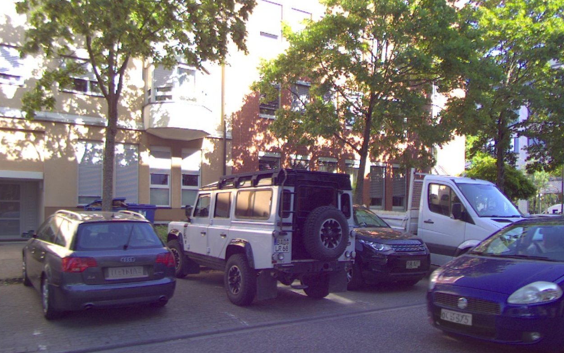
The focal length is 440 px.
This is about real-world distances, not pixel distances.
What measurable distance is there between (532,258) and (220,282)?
5423 mm

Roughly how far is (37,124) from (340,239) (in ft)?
43.7

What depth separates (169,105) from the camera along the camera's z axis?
16910 mm

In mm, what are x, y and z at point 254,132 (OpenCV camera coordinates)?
(-1289, -1909, 20650)

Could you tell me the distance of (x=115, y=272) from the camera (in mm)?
5537

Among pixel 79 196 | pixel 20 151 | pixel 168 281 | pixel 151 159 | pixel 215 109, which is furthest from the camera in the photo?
pixel 215 109

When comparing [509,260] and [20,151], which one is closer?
[509,260]

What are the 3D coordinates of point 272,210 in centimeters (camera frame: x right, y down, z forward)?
(-14, 48, 642)

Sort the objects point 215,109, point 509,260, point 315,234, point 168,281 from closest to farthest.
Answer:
1. point 509,260
2. point 168,281
3. point 315,234
4. point 215,109

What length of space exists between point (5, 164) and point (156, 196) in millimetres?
5552

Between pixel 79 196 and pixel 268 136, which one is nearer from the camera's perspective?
pixel 79 196

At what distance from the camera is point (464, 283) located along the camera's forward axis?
549 cm

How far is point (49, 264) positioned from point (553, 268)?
228 inches

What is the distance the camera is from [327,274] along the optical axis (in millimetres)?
7407

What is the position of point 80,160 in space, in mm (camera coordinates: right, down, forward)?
(-7600, -570, 16358)

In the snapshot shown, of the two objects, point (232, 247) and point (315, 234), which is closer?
point (315, 234)

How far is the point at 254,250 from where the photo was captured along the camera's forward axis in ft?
21.8

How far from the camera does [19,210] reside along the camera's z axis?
656 inches

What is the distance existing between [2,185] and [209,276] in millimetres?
11867

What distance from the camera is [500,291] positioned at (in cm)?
519

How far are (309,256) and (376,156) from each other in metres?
18.9

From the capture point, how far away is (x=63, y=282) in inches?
207

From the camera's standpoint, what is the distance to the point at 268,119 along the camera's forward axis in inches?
833
